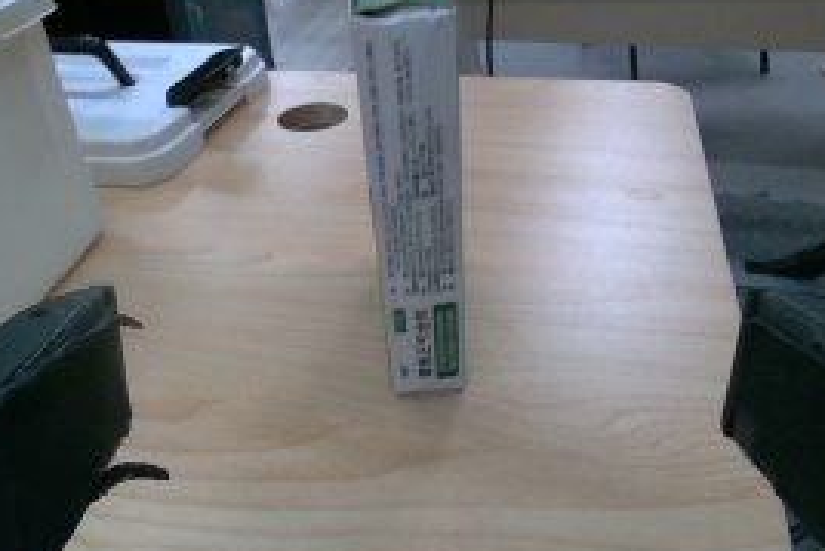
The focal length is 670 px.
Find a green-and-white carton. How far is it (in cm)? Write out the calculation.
Position in the image: (420, 167)
Edge pixels: (369, 166), (461, 158)
Apparent span = sqrt((461 - 369)**2 + (166 - 158)**2) = 92 px
Real span ~ 2.7 cm
Depth = focal length * real span / apparent span = 670 * 2.7 / 92 = 19.7 cm
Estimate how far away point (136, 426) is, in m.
0.251
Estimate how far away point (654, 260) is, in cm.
31.0
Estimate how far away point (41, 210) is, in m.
0.303
